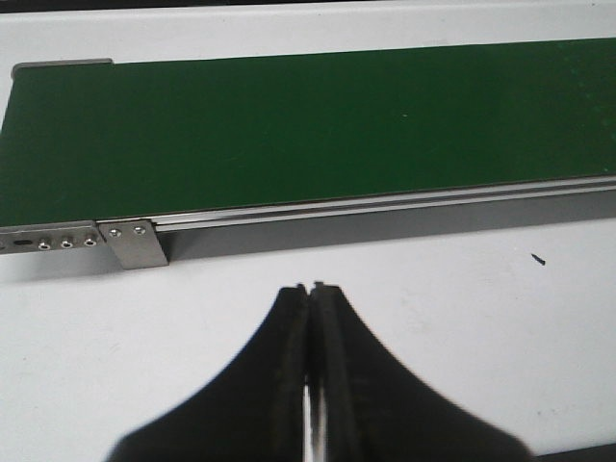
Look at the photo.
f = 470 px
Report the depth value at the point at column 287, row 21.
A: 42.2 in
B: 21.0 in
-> B
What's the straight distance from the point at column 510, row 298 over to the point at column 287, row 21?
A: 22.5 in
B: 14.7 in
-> B
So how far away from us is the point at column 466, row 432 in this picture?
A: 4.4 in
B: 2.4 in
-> B
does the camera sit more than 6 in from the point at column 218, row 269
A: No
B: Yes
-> B
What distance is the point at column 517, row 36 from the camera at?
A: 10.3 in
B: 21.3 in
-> B
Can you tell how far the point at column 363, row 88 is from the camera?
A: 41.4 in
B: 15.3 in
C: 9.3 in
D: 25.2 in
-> B
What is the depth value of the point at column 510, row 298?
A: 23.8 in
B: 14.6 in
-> B
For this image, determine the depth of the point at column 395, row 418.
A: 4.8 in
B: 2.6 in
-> B
